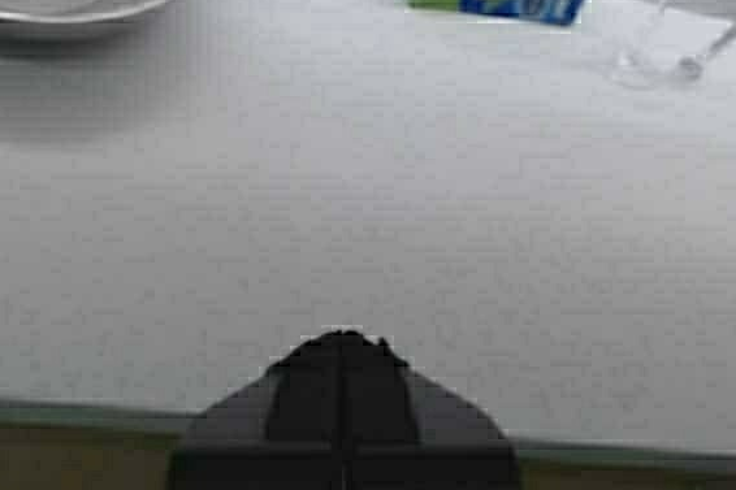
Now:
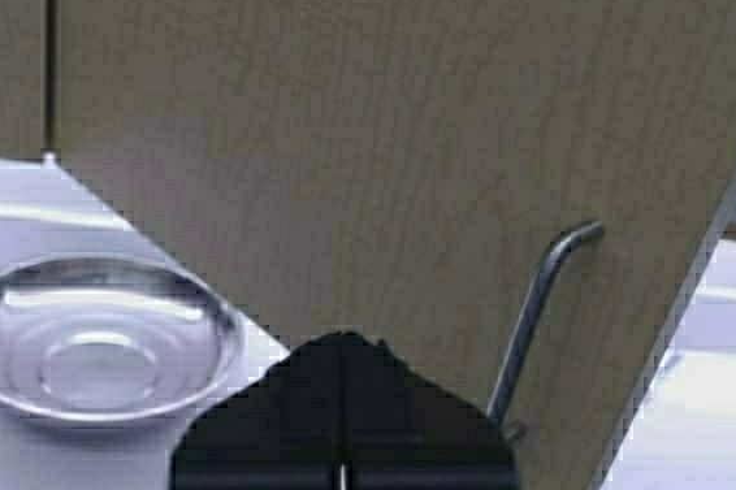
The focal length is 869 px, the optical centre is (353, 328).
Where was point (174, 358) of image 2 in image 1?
out of view
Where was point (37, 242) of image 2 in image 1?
out of view
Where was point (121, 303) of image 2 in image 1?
out of view
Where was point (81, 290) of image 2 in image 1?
out of view
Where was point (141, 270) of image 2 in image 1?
out of view
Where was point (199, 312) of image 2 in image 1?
out of view
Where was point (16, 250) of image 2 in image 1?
out of view
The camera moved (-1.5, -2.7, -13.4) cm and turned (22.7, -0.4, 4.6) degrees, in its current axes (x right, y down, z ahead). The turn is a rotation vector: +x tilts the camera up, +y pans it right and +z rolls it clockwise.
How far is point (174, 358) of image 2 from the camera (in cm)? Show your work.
Match in image 1: out of view, so can't triangulate
Depth by eye: about 90.9 cm
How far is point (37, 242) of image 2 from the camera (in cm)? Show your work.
Match in image 1: out of view, so can't triangulate
Depth by eye: about 90.8 cm
